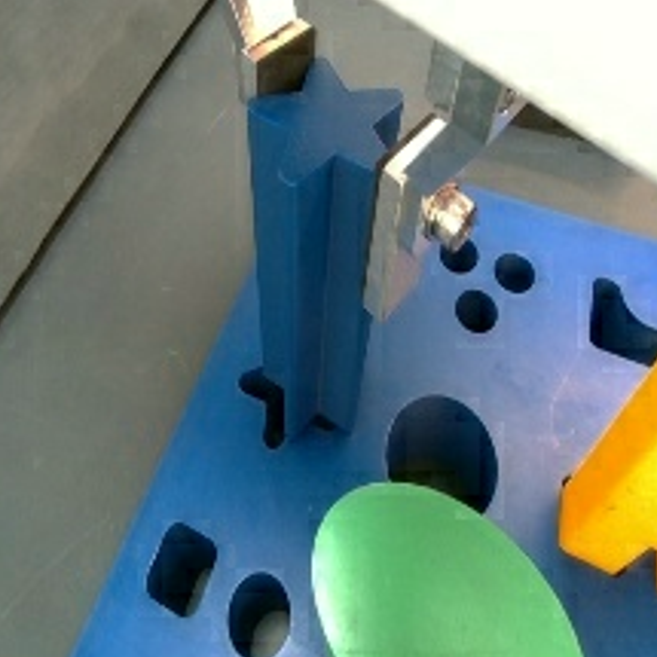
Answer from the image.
From the camera, how far is the surface at [224, 380] (inches)? -> The surface at [224, 380] sits about 8.4 inches away.
distance from camera to the surface at [475, 307] (inches)? -> 9.3 inches or so.
How far is the surface at [270, 545] from the surface at [184, 521] (inches)? -> Somewhere around 1.4 inches.
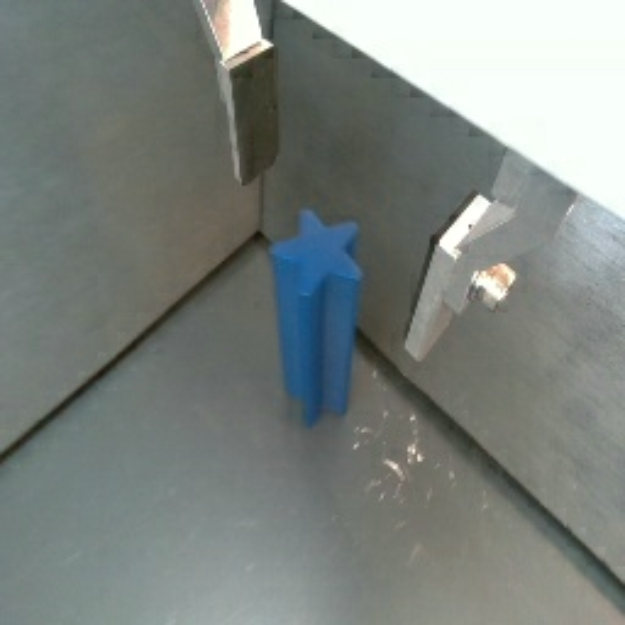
From the camera, how far is the surface at [374, 289] (inches)? -> The surface at [374, 289] sits about 10.5 inches away.
distance from camera to the surface at [394, 582] (inches)? -> 8.1 inches or so.
How far is the surface at [28, 526] from the surface at [513, 499] (inches)? -> Somewhere around 11.3 inches.
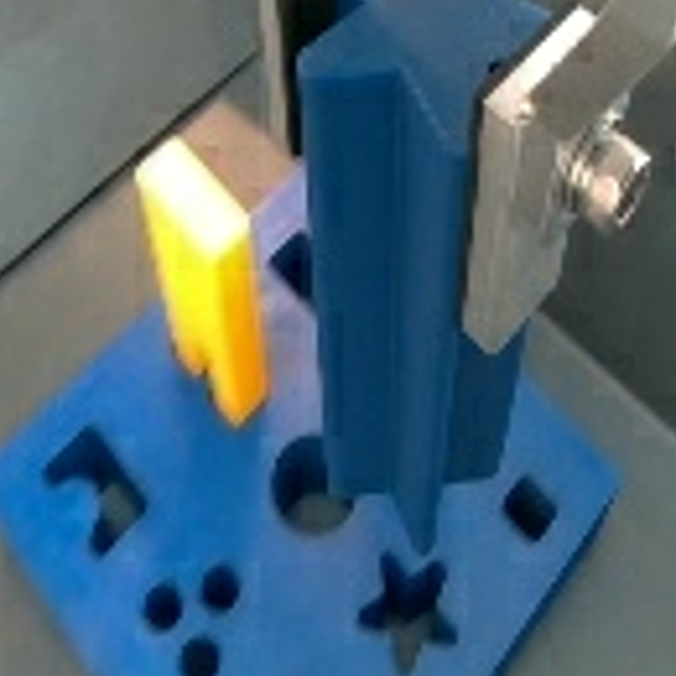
From the camera, how far is the surface at [392, 647] (inches)? -> The surface at [392, 647] sits about 15.8 inches away.
distance from camera to the surface at [278, 33] (inches)? -> 5.6 inches or so.
How far is the surface at [278, 33] from the surface at [96, 600] (inches)? -> Somewhere around 11.2 inches.
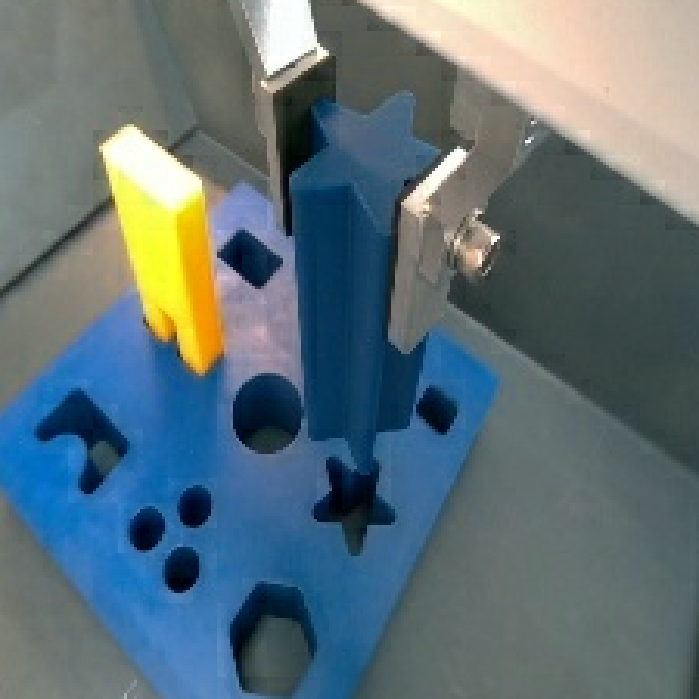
From the camera, how far is the surface at [601, 315] (inches)? -> The surface at [601, 315] sits about 14.0 inches away.
distance from camera to the surface at [321, 178] (inches)? -> 4.9 inches or so.
How far is the surface at [641, 91] from the surface at [321, 178] (inches)? -> Somewhere around 3.0 inches.
